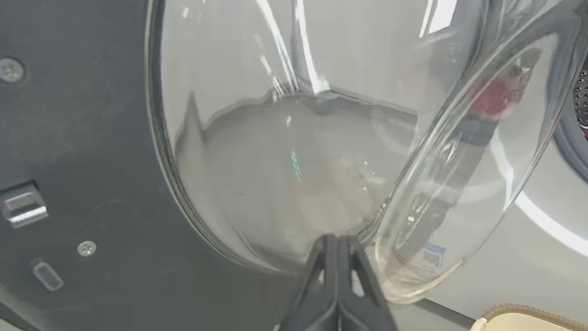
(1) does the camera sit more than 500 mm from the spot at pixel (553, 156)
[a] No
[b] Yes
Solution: a
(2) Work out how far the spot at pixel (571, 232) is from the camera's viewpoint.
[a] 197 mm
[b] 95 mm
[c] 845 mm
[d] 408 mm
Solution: d
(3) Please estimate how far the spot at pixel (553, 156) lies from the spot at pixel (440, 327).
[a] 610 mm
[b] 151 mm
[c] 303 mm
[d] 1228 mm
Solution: c
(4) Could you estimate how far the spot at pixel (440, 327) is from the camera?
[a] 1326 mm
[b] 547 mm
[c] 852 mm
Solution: b
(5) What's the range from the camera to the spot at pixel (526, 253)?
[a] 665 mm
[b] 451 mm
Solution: b
